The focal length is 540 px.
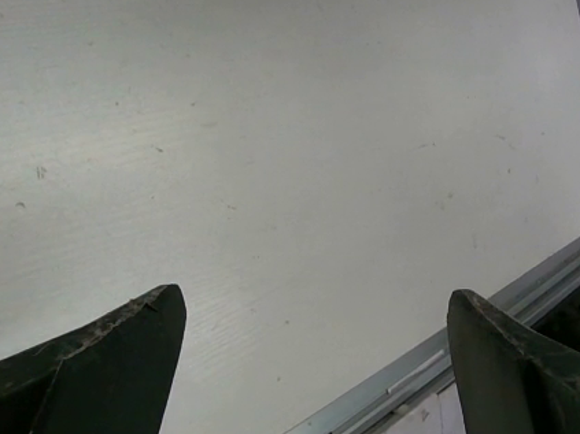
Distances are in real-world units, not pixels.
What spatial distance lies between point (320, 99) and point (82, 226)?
0.191 m

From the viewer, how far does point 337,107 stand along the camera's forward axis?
409 millimetres

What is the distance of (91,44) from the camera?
12.22 inches

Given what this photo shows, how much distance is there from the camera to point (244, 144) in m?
0.360

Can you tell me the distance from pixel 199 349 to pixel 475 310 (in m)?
0.239

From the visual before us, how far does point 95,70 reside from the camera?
310 millimetres

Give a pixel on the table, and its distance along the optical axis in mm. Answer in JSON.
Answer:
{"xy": [248, 110], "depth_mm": 365}

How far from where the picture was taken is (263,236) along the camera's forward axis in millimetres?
362

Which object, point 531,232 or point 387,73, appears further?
point 531,232

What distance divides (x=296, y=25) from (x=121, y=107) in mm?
148

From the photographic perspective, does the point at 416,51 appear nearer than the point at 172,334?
No

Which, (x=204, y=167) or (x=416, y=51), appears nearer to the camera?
(x=204, y=167)

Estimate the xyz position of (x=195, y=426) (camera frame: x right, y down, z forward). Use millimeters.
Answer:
(-57, 126, 323)

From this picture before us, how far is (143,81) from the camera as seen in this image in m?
0.325

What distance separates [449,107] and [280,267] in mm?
234

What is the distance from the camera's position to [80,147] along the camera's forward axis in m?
0.302

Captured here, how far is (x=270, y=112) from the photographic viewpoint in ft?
1.227

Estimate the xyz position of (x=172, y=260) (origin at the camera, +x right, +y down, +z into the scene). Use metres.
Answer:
(-0.069, 0.026, 0.324)
